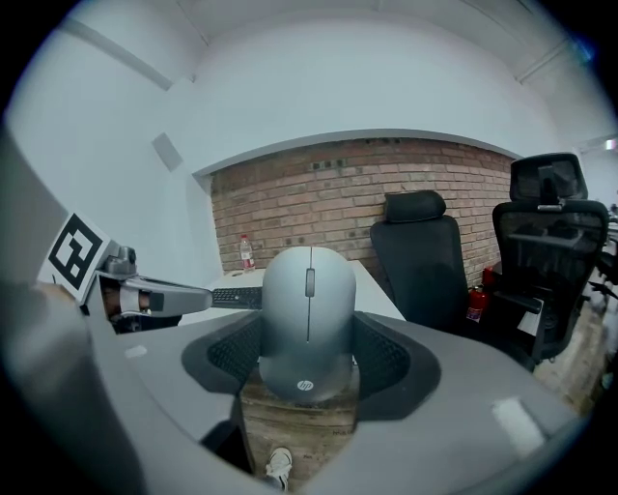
Query: Farther one, pixel (318, 110) or the grey mouse located at (307, 319)? Reply in plain English.
Result: Pixel (318, 110).
Query: closest to cam between pixel (335, 161) and pixel (439, 272)? Reply in plain English.
Result: Pixel (439, 272) is closer.
Query: How far does the camera sit from pixel (335, 196)? Reply in plain English.
Result: Roughly 78.3 centimeters from the viewpoint.
Query: Which is the more distant of pixel (379, 117) and pixel (240, 199)? Reply in plain English.
Result: Pixel (240, 199).
Query: what depth is pixel (278, 265) at
Reply in plain English.
Result: About 9.1 centimeters from the camera.
Query: How far does pixel (439, 272) sit from the grey mouse located at (307, 319)? Reply in plain English.
Result: roughly 77.1 centimeters
